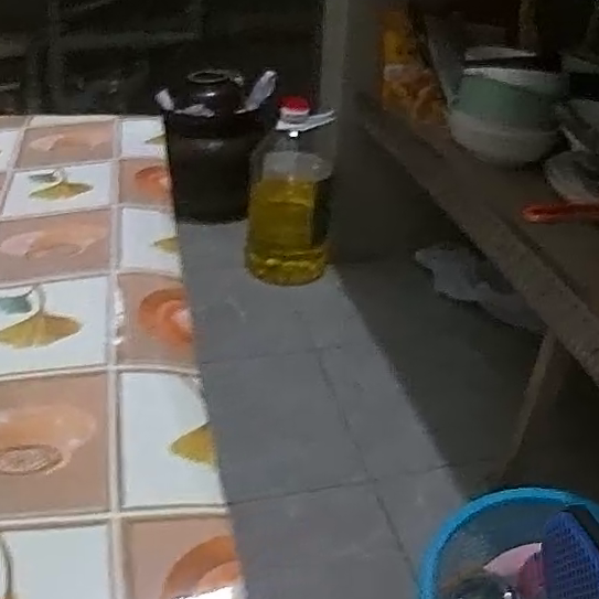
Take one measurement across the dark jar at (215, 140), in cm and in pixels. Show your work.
Physical size ~ 33.0 cm
Edges: (214, 222), (217, 70)
Size in the image = sqrt((217 - 214)**2 + (222 - 70)**2) = 152 px
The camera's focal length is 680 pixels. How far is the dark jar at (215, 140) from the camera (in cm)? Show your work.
Depth = focal length * physical size / size in the image = 680 * 33.0 / 152 = 147.6 cm
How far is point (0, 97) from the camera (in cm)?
162.5
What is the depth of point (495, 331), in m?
1.20
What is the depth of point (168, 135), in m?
1.37
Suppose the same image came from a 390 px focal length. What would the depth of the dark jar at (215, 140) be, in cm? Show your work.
Depth = focal length * physical size / size in the image = 390 * 33.0 / 152 = 84.7 cm
